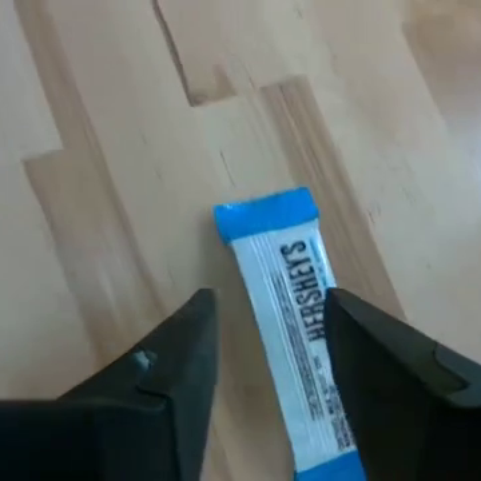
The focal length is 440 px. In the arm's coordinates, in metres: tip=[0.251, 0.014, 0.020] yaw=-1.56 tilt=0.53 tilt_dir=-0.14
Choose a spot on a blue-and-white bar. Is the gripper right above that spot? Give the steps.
Blue-and-white bar: pixel (293, 321)
Spot straight below the gripper: (269, 310)
Offset right in the picture ≈ 0.007 m
Offset up in the picture ≈ -0.003 m
Picture right, in the arm's axes = (cos(yaw), sin(yaw)) = (cos(-1.56), sin(-1.56)) = (0.011, -1.000)
Picture up, in the arm's axes = (-sin(yaw), cos(yaw)) = (1.000, 0.011)
Move = offset right × picture right + offset up × picture up = 0.007 × (0.011, -1.000) + (-0.003) × (1.000, 0.011) = (-0.003, -0.007) m
Target = tip + move = (0.251, 0.014) + (-0.003, -0.007) = (0.248, 0.007) m
Length of the move = √((-0.003)² + (-0.007)²) = 0.008 m
Lined up (within 0.02 m)? 0.008 < 0.02, so yes
